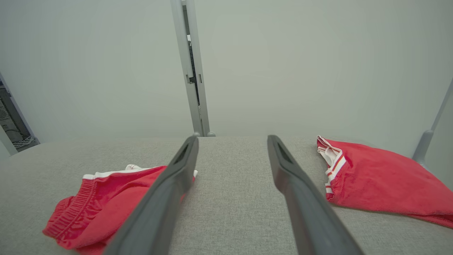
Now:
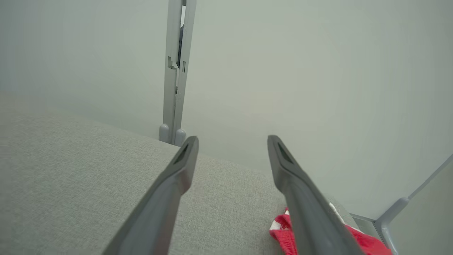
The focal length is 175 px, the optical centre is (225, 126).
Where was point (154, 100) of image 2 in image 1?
[182, 113]
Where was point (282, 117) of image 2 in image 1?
[292, 92]
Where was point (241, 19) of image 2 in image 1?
[235, 26]
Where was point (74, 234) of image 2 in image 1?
hidden
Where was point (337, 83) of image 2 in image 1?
[328, 49]
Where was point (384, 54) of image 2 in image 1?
[357, 13]
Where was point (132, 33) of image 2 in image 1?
[153, 65]
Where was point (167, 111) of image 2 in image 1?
[195, 119]
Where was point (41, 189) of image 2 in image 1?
hidden
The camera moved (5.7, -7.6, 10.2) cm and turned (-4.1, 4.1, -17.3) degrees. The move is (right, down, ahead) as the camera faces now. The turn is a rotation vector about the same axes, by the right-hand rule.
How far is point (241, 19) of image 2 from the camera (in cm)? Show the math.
In image 1: (235, 26)
Lens distortion: small
With the camera's turn undone = (235, 26) rotated by (4.1, -4.1, 17.3) degrees = (255, 16)
Parallax in x = 255 - 241 = 14 px
Pixels from centre = 255 - 225 = 30 px
Depth = (focal length × move right - pixels from centre × move ahead) / parallax = (175 × 5.7 - 30 × 10.2) / 14 = (997.5 - 306) / 14 = 691.5 / 14 = 49.4 cm
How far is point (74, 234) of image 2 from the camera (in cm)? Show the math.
In image 1: hidden, so can't triangulate
Estimated depth ≈ 20.2 cm
